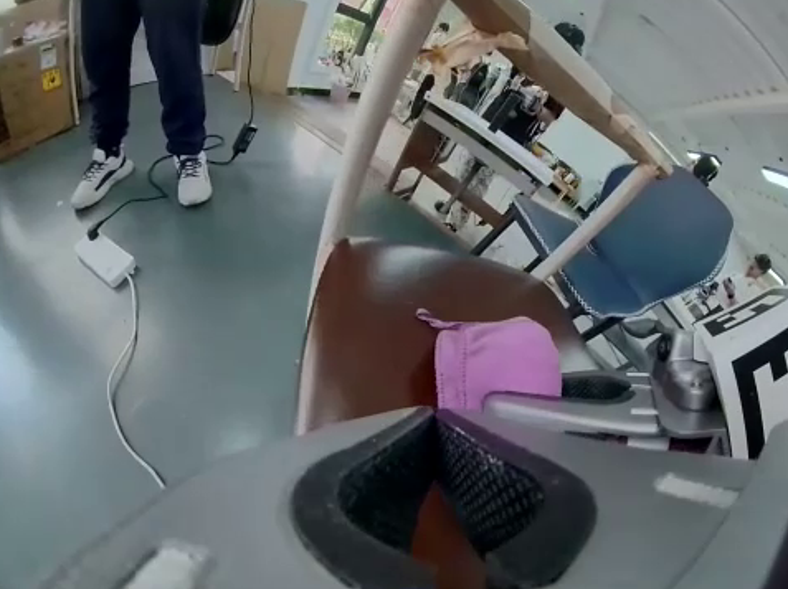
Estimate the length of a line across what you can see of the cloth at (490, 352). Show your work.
Real size ≈ 8.7 cm
Endpoints: (434, 361), (553, 342)
Size in pixels = √((553 − 434)² + (361 − 342)²) = 121 px
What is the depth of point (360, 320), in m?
0.20
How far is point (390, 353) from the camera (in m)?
0.20
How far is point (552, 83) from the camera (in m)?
0.20
